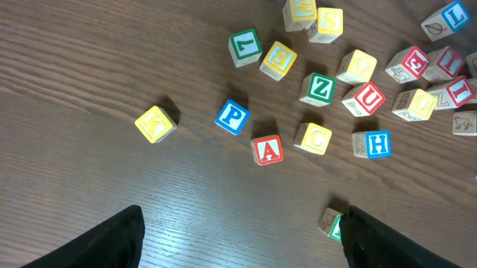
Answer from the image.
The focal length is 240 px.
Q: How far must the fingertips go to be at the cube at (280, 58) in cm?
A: 22 centimetres.
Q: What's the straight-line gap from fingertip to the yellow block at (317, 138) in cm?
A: 20 centimetres.
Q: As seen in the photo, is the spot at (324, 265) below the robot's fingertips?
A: Yes.
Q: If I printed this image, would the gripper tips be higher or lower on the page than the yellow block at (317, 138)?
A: Lower.
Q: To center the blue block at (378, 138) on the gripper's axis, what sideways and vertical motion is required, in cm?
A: Right by 16 centimetres, down by 6 centimetres.
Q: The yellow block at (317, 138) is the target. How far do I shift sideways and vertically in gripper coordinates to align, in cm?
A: Right by 9 centimetres, down by 5 centimetres.
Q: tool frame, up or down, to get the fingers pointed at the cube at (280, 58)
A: Up.
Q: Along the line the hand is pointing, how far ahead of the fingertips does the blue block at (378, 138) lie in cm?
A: 18 centimetres.
